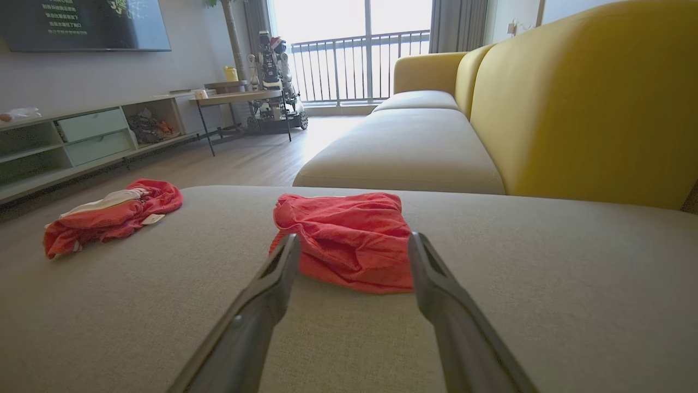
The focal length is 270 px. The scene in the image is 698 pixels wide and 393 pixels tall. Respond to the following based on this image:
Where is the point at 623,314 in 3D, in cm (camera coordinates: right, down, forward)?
(24.3, 8.5, 22.8)

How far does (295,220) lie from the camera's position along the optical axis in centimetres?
30.5

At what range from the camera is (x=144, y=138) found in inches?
88.90

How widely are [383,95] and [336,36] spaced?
102.7 centimetres

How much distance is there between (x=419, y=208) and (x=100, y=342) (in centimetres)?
41.9

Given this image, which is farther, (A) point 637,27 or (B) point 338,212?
(A) point 637,27

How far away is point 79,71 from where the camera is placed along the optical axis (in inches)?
75.53

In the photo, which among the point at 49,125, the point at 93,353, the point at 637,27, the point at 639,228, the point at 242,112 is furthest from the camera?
the point at 242,112

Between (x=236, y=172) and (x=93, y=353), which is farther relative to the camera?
(x=236, y=172)

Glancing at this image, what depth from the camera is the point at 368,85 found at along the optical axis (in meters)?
3.850

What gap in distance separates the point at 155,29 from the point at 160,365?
3.281m

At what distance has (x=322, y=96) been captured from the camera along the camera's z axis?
4088 millimetres

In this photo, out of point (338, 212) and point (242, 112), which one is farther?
point (242, 112)

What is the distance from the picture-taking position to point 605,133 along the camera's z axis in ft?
1.603

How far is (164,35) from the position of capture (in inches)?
97.73

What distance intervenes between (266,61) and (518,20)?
89.60 inches

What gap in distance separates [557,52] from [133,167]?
2822 millimetres

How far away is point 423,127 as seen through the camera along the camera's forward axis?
1.086m

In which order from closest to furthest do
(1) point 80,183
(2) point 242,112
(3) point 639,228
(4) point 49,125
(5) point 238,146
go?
(3) point 639,228 → (4) point 49,125 → (1) point 80,183 → (5) point 238,146 → (2) point 242,112

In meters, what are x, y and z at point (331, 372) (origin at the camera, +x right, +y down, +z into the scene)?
(-0.014, 0.122, 0.212)

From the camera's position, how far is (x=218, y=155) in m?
2.373

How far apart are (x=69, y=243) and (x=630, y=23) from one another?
96.3cm

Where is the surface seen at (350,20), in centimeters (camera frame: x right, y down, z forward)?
(2.0, -266.9, 357.2)
